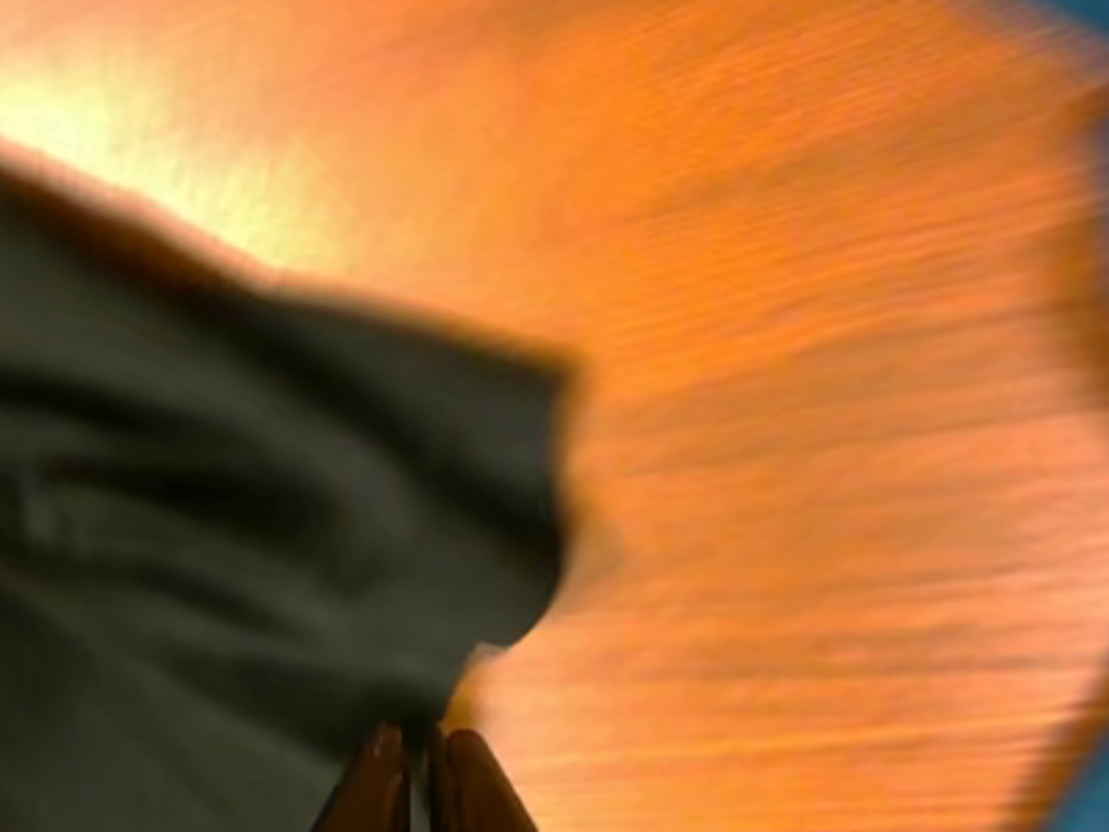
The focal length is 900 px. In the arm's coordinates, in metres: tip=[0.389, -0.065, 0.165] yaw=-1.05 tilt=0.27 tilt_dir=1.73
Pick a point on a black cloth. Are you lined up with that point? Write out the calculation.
Black cloth: pixel (48, 528)
Where the gripper would land: (598, 362)
Gap right in the picture: about -0.200 m
Gap up in the picture: about -0.079 m
Picture right, in the arm's axes = (cos(yaw), sin(yaw)) = (cos(-1.05), sin(-1.05)) = (0.498, -0.867)
Picture up, in the arm's axes = (-sin(yaw), cos(yaw)) = (0.867, 0.498)
Move = gap right * picture right + gap up * picture up = -0.200 * (0.498, -0.867) + (-0.079) * (0.867, 0.498) = (-0.168, 0.134) m
Target = tip + move = (0.389, -0.065) + (-0.168, 0.134) = (0.221, 0.069) m
Length of the move = sqrt((-0.168)^2 + 0.134^2) = 0.215 m
Lined up (within 0.02 m)? 0.215 >= 0.02, so no
